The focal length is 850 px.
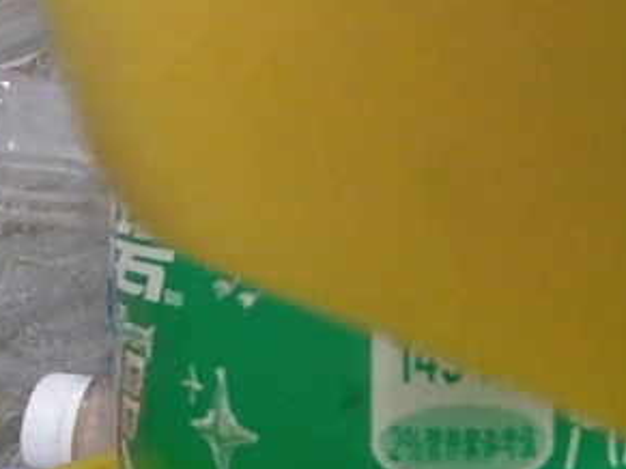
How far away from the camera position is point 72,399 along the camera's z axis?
0.277 metres

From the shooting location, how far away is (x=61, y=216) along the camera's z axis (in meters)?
0.373

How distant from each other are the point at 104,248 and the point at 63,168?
0.048 metres

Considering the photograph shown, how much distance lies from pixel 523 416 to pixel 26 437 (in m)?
0.245

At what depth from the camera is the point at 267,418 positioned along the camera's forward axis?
60 mm

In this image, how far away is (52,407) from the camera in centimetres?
27.5

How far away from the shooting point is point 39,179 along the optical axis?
328 millimetres

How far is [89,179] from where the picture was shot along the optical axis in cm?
32.9

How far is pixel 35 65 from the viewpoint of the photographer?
43.1 cm

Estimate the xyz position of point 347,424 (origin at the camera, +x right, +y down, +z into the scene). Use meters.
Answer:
(0.002, 0.013, 0.058)

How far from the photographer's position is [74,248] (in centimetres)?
36.3

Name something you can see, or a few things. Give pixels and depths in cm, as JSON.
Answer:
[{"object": "green plastic bottle", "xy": [265, 448], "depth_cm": 6.1}]

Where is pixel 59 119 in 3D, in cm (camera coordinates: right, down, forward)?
(-9.4, -4.4, 32.9)
